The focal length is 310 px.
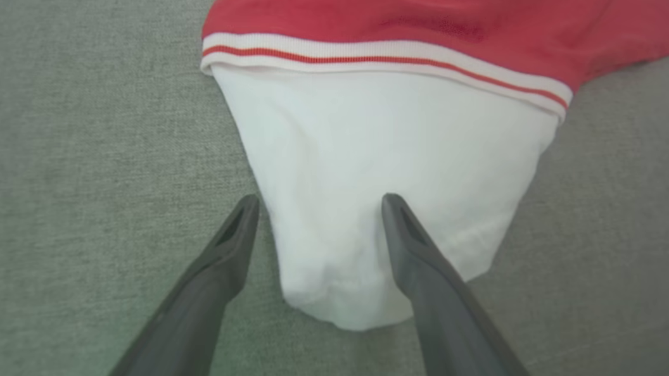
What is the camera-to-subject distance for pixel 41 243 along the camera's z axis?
0.297ft

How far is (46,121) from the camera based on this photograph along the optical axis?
0.360ft

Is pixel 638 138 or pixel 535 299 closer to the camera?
pixel 535 299

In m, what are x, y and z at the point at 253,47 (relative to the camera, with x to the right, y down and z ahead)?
(-0.034, -0.059, 0.128)

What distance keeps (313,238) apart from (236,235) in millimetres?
24

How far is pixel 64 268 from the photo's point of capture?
0.293ft

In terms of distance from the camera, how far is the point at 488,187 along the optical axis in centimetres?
11.6

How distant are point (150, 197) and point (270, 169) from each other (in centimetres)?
4.3

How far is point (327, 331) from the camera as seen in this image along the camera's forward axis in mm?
96

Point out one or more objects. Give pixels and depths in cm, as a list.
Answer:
- sleeve [380,163]: 11.6 cm

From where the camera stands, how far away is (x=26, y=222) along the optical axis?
9.2 cm

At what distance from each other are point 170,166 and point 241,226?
43mm

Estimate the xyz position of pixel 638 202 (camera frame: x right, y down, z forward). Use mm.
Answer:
(134, 6, 136)

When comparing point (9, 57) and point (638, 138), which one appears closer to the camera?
point (9, 57)

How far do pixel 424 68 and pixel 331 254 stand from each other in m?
0.088

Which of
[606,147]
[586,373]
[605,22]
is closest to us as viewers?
[586,373]

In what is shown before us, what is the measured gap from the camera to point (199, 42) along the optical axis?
141mm

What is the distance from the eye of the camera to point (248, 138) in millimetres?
115
